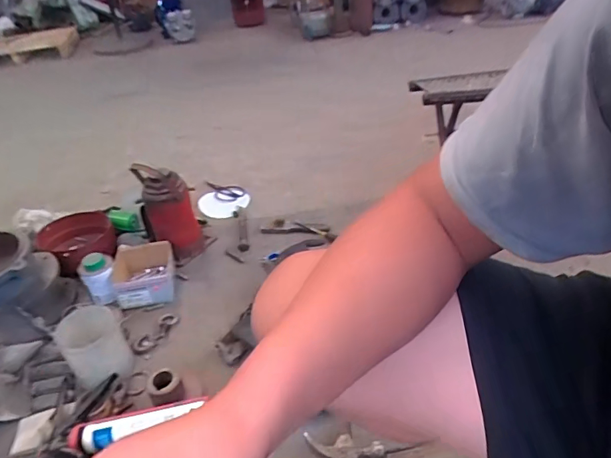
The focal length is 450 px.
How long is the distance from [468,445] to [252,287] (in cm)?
78.2

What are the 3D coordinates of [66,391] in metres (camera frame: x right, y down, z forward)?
(-0.502, 0.340, 0.943)

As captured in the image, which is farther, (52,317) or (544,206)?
(52,317)

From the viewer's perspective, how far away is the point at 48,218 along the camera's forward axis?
55.09 inches

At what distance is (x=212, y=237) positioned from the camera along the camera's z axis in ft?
4.536

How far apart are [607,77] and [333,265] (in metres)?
0.216

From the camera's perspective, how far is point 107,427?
0.794 m

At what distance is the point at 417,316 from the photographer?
36.5 cm

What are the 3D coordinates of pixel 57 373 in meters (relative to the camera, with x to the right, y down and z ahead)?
(-0.529, 0.308, 0.960)

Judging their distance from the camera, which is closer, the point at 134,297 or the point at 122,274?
the point at 134,297

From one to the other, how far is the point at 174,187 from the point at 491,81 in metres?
1.009

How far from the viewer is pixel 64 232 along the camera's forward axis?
4.587 feet

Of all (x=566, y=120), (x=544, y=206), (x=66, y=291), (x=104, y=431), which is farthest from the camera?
(x=66, y=291)

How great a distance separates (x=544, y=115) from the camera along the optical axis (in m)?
0.276

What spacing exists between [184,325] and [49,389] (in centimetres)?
30.0

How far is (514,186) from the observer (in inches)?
12.01

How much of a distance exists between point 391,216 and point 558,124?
145mm

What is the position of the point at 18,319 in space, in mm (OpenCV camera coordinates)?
(-632, 198, 990)

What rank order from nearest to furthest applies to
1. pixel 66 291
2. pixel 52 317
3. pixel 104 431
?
pixel 104 431 → pixel 52 317 → pixel 66 291

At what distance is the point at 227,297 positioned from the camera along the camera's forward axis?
114.8 centimetres

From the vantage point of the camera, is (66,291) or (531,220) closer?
(531,220)

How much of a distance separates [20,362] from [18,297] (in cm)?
16.6

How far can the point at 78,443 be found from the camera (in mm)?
787
